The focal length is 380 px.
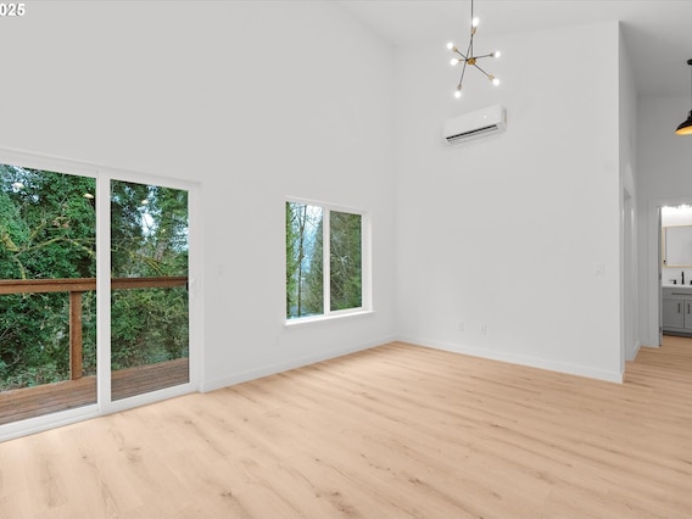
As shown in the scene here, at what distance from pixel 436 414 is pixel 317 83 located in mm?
3819

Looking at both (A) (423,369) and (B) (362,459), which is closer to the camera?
(B) (362,459)

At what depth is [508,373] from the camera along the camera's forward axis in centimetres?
397

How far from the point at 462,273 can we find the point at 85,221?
13.1 ft

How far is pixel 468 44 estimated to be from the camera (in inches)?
189

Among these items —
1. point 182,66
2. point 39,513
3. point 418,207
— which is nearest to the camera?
point 39,513

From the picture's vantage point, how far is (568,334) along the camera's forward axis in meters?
3.96

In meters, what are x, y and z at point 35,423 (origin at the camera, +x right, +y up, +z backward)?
(-2.16, -1.14, -2.73)

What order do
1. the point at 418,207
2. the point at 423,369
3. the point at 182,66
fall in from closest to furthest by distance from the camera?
1. the point at 182,66
2. the point at 423,369
3. the point at 418,207

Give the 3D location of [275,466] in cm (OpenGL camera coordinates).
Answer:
(-40, -120, -223)

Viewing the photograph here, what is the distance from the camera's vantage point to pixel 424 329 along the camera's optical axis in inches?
206

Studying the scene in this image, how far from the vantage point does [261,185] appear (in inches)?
155

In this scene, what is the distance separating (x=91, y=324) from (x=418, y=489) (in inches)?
104

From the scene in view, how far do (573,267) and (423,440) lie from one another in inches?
104

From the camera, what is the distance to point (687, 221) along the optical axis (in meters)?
6.13

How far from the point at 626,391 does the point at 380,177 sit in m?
3.74

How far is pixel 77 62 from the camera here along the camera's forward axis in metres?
2.84

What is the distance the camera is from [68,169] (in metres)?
2.90

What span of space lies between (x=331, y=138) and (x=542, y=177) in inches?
98.3

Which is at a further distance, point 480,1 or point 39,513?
point 480,1

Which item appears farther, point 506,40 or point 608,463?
point 506,40

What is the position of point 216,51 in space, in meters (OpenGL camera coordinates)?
(-1.21, 1.95, -3.61)

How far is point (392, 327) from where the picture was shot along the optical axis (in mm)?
5552
